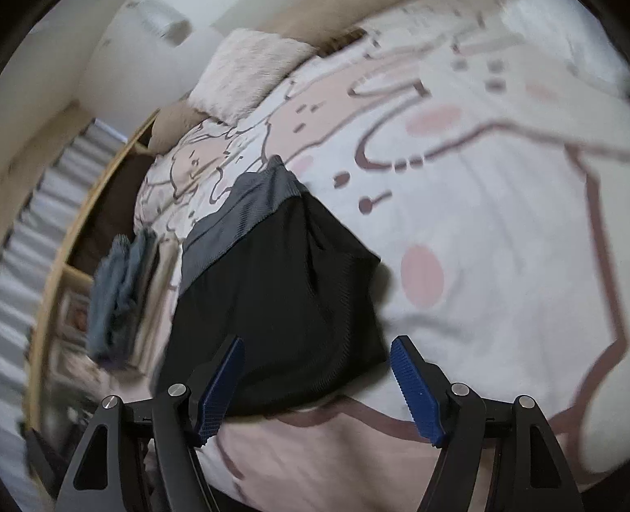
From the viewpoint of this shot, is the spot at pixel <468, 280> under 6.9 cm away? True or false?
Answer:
false
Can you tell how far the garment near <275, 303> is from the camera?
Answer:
From the viewpoint of this photo, the garment near <275, 303> is 18.9 cm away.
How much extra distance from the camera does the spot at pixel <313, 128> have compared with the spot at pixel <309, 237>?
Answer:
The difference in camera distance, the spot at pixel <313, 128> minus the spot at pixel <309, 237>, is 14.6 cm.
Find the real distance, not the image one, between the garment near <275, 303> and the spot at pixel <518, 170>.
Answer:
From the garment near <275, 303> to the spot at pixel <518, 170> it is 20.6 cm.
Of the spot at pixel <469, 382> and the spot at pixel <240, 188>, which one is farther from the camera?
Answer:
Between the spot at pixel <240, 188> and the spot at pixel <469, 382>, the object deeper in the scene is the spot at pixel <240, 188>.
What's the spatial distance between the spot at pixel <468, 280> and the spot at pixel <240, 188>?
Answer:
The estimated distance from the spot at pixel <240, 188> to the spot at pixel <468, 280> is 24.7 cm.
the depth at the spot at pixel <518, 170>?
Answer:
The distance between the lens and the spot at pixel <518, 170> is 12.4 cm.
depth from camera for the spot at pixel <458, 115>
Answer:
The estimated depth of the spot at pixel <458, 115> from the camera is 18.2 cm.
